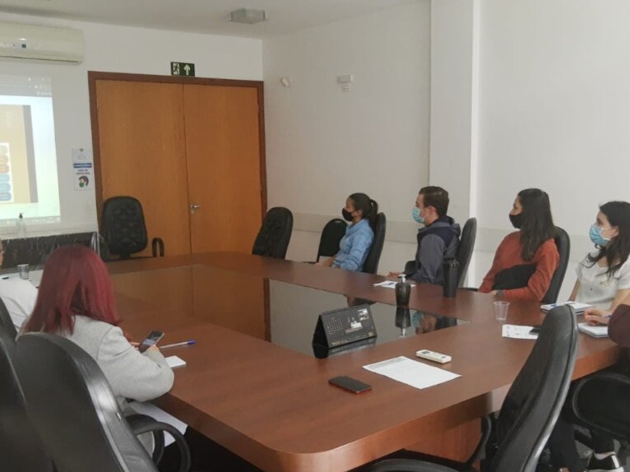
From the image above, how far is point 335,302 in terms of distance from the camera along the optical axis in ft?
11.2

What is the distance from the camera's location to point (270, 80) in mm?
7350

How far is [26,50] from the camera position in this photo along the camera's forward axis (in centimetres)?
568

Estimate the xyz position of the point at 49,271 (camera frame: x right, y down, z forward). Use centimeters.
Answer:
(-76, 10, 190)

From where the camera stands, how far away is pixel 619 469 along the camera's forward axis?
2308mm

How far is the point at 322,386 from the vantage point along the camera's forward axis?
2033 mm

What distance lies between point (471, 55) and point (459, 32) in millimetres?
227

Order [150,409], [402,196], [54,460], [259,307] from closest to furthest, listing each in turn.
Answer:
[54,460], [150,409], [259,307], [402,196]

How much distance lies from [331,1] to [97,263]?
4242mm

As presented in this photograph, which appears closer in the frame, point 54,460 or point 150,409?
point 54,460

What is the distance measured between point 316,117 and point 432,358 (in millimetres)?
4833

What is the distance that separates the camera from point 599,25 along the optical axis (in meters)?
4.49

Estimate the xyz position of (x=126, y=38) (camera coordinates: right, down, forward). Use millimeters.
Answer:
(-1788, -1868, 6406)

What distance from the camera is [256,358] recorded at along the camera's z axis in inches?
92.5

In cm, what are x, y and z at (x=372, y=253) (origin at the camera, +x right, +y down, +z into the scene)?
(40, 13, 468)

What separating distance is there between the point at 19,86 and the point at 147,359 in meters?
4.73

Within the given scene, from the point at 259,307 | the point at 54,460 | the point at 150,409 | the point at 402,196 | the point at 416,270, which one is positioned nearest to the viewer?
the point at 54,460

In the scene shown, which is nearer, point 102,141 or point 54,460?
point 54,460

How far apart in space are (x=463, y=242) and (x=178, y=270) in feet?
6.28

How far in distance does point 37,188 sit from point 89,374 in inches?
204

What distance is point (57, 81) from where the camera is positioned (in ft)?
19.9

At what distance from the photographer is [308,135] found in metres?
6.95
